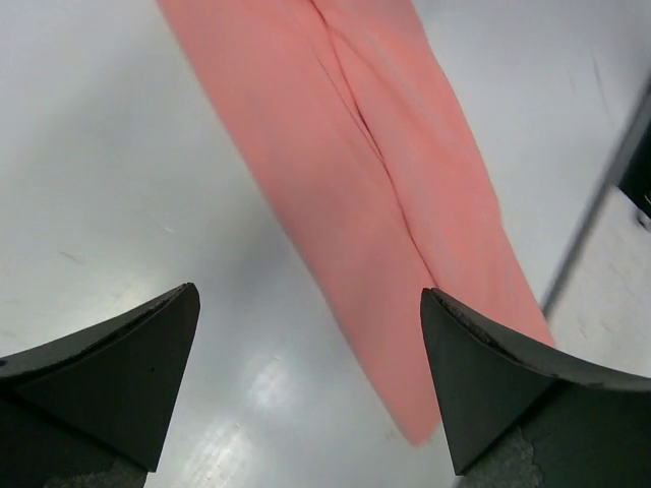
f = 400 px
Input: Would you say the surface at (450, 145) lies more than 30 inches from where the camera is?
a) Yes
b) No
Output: b
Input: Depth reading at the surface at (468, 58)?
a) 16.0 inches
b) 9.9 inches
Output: a
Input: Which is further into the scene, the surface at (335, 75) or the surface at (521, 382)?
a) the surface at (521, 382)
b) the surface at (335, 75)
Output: b
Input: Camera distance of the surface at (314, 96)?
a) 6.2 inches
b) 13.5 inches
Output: b
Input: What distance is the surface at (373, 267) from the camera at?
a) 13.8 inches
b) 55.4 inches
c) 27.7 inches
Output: a
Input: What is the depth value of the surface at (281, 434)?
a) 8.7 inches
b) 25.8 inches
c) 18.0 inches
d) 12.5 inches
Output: d
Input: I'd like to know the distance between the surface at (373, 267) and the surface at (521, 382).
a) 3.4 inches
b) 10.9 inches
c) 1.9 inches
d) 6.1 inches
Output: b
